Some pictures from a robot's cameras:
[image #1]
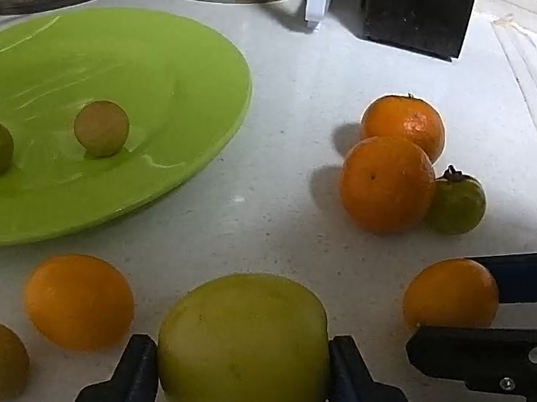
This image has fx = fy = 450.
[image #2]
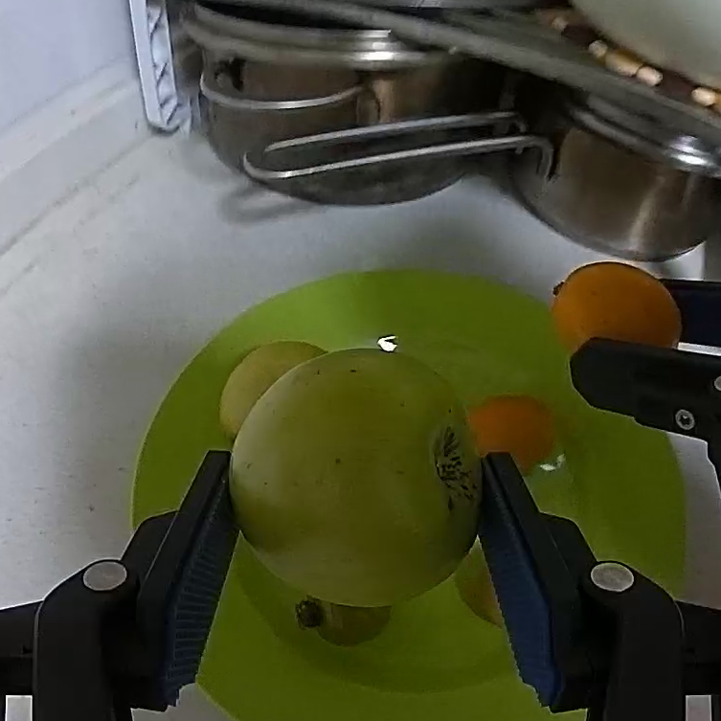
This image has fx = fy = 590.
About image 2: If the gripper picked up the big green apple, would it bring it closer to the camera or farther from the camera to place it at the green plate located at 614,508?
Farther.

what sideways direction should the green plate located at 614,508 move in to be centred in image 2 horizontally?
Left.

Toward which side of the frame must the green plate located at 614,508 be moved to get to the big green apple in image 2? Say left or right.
Left.

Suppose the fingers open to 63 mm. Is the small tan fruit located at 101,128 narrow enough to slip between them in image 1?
Yes.

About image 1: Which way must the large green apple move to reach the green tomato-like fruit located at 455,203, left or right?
Right.

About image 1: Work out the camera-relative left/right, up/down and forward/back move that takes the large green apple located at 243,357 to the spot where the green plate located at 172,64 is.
Left 43 mm / up 131 mm / forward 156 mm.

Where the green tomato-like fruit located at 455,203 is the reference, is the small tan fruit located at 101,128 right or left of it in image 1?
Left.

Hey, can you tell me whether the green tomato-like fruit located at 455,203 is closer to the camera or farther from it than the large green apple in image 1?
Farther.

